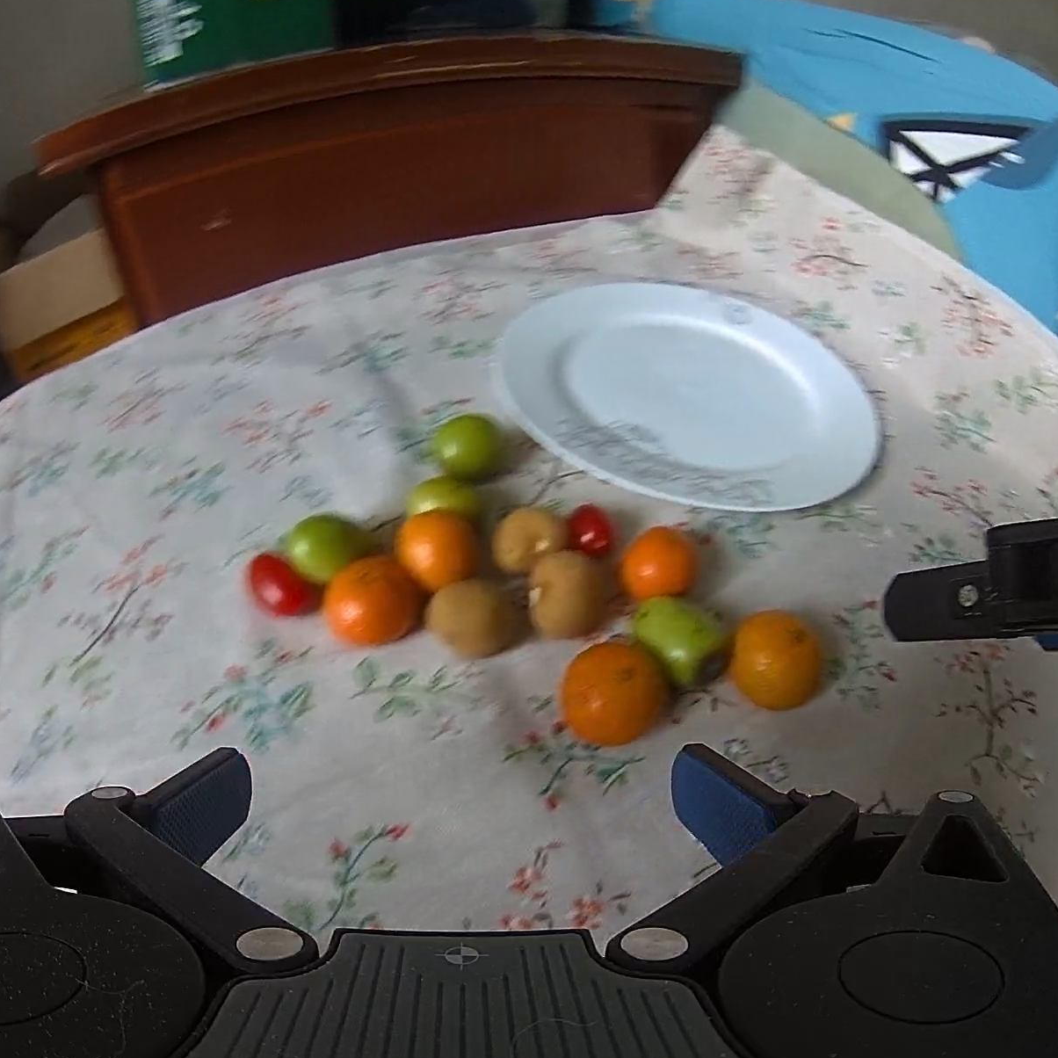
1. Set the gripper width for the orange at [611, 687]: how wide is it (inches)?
Looks like 1.3 in.
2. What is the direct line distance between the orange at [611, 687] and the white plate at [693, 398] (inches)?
Best guess: 7.7 in.
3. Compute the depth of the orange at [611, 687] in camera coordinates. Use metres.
The depth is 0.193 m.
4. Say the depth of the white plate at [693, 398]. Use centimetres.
31.7 cm.
